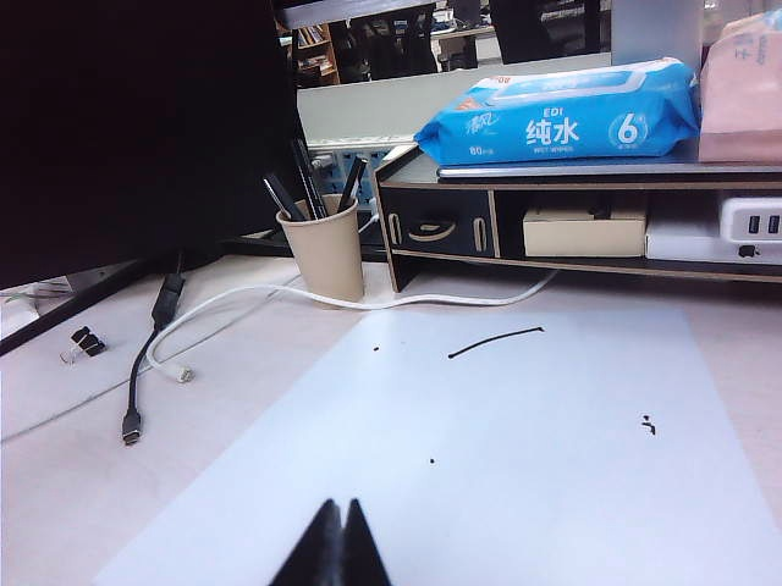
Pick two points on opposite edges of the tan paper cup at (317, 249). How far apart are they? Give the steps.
True size ≈ 6.2 cm
Edges: (292, 251), (359, 246)
Apparent size = sqrt((359 - 292)^2 + (251 - 246)^2) = 67 px
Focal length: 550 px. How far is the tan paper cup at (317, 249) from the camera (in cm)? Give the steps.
Depth = focal length * true size / apparent size = 550 * 6.2 / 67 = 50.9 cm
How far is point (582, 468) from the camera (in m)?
0.309
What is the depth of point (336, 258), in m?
0.504
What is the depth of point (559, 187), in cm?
41.2
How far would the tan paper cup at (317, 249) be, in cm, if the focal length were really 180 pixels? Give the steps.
Depth = focal length * true size / apparent size = 180 * 6.2 / 67 = 16.7 cm
